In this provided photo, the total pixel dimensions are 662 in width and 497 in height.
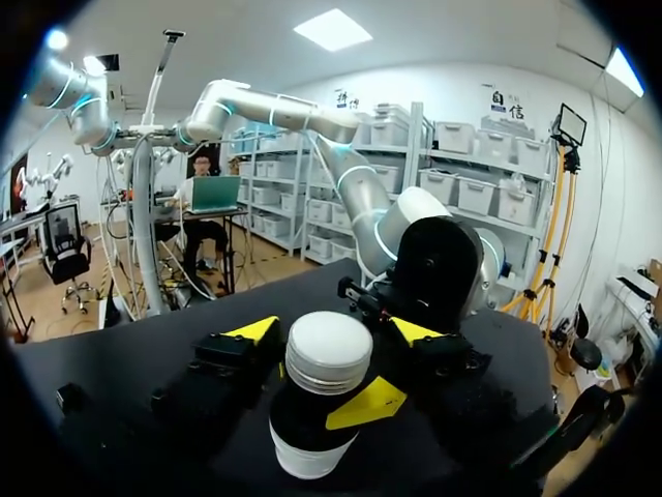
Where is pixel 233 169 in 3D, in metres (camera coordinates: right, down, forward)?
(-1.909, -1.390, 3.570)

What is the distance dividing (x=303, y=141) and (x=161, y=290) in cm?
211.3

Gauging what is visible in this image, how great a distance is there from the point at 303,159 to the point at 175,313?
7.963ft

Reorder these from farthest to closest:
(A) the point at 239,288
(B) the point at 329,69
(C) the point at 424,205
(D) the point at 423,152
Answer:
(B) the point at 329,69 > (A) the point at 239,288 > (D) the point at 423,152 > (C) the point at 424,205

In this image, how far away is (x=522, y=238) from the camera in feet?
4.625

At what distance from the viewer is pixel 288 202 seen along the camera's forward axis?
2578 millimetres

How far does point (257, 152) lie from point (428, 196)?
10.587 ft

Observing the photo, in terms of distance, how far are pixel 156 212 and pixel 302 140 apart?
70.41 inches

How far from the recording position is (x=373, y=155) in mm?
2156

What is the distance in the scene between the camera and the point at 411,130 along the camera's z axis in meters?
1.532

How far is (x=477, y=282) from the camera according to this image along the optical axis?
147 millimetres

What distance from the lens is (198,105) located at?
443 mm

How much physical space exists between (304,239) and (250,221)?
48.83 inches

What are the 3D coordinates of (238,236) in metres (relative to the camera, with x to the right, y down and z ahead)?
(-1.521, -0.117, 3.166)

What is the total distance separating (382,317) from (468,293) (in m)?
0.070

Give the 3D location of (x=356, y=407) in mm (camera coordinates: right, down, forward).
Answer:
(10, 80, 85)

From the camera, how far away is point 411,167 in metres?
1.610

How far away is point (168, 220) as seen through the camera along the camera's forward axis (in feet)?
3.293

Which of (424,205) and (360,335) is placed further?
(424,205)

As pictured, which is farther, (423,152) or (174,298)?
(423,152)

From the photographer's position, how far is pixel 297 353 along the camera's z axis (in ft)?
0.276

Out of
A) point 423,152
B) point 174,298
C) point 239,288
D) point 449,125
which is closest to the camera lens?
point 174,298

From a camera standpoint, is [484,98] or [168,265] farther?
[168,265]
